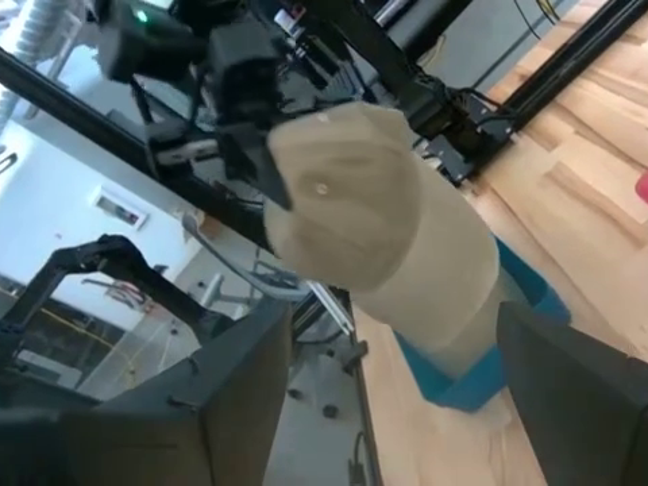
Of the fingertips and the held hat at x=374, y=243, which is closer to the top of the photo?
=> the held hat at x=374, y=243
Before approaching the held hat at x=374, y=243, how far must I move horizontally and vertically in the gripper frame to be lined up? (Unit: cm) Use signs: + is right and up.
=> 0.2, -6.3
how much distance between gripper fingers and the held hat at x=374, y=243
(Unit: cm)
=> 23.6
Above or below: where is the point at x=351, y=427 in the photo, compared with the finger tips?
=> below
